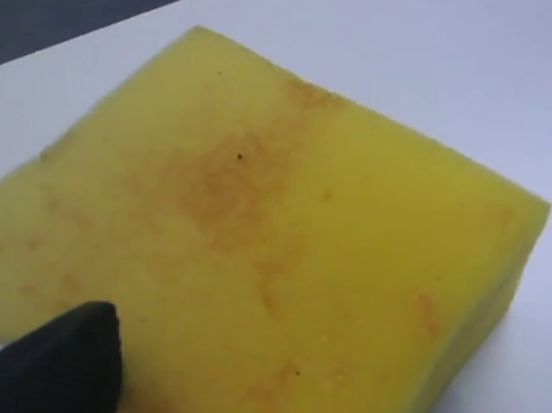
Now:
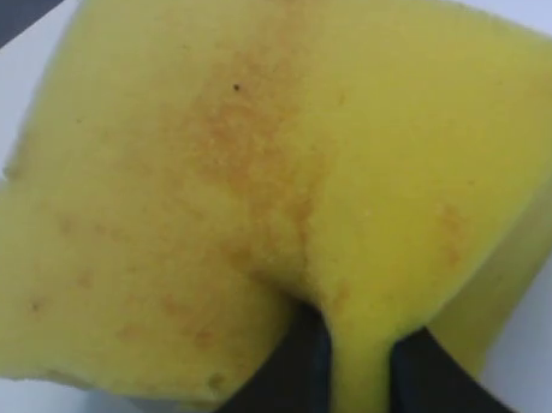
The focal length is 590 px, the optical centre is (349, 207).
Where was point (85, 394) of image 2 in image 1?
hidden
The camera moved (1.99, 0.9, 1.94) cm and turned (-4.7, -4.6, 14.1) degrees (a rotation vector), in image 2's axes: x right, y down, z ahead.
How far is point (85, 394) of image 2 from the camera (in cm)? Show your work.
Same point in image 1: hidden, so can't triangulate
Estimated depth ~ 17.4 cm
